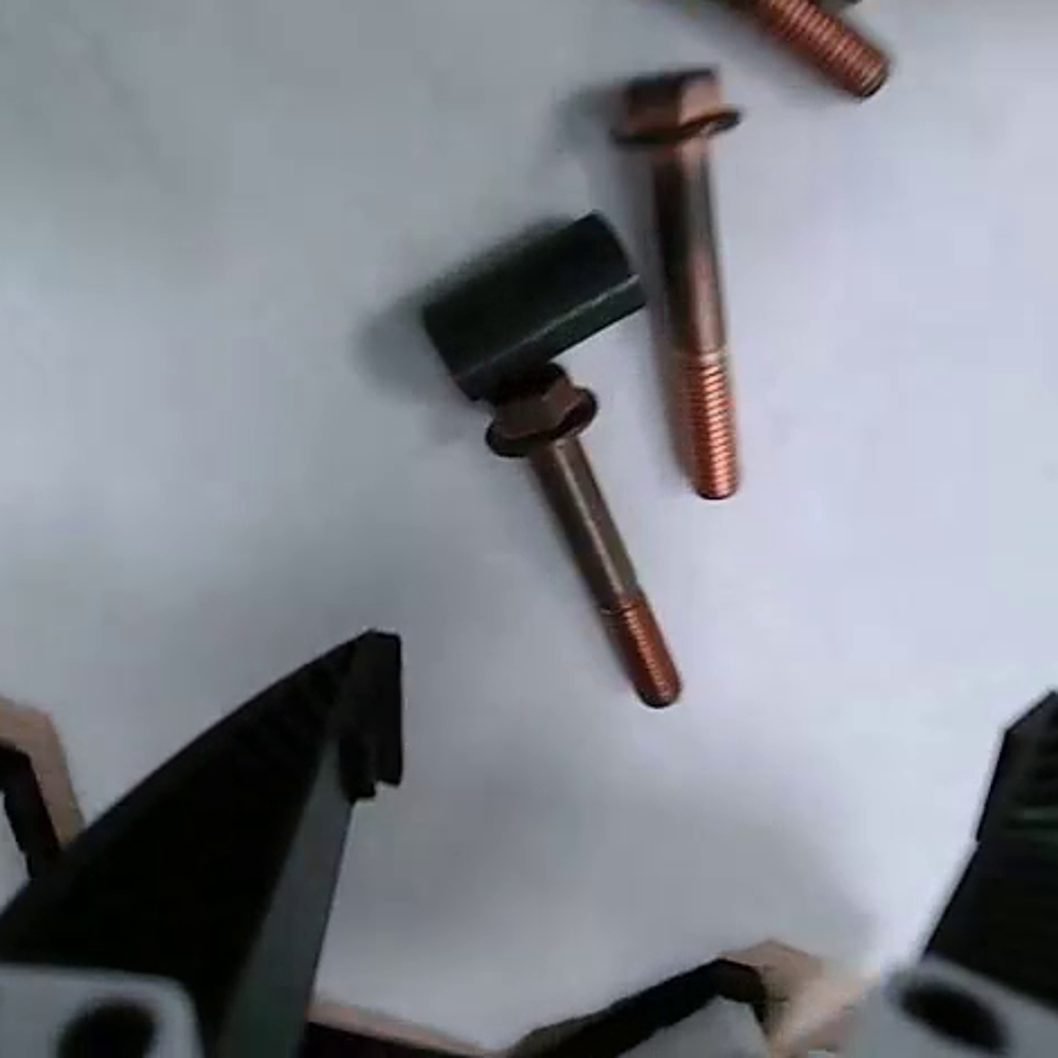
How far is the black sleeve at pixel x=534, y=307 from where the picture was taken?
6.7 in
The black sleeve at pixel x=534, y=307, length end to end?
1.4 in
